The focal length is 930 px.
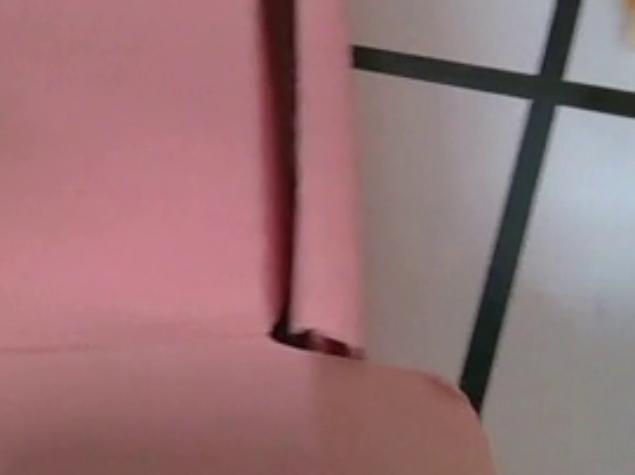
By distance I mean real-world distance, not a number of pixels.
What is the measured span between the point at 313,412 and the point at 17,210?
4.2 cm

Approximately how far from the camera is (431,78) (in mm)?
145

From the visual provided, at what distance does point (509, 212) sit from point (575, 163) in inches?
0.45

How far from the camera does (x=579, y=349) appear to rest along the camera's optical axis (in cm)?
13.2

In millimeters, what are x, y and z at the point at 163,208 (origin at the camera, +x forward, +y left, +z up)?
(103, 17, 3)

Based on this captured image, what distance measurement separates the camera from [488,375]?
13.2cm

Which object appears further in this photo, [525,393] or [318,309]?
[525,393]

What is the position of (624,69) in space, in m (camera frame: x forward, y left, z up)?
(0.141, -0.043, 0.024)

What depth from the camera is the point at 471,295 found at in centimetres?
13.5

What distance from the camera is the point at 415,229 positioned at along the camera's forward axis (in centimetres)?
13.9

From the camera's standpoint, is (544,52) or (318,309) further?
(544,52)

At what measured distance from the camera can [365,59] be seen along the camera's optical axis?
14.7cm

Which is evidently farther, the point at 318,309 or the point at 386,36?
the point at 386,36

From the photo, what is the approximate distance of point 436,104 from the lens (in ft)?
0.47

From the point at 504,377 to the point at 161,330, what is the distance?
2.14 inches

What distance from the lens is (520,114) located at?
0.464 ft

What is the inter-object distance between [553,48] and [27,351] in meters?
0.09

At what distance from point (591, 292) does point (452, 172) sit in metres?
0.03

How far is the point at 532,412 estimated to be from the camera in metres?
0.13

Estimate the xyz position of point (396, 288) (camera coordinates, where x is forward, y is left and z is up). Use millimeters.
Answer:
(137, -11, -7)

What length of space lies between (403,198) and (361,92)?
0.060 ft
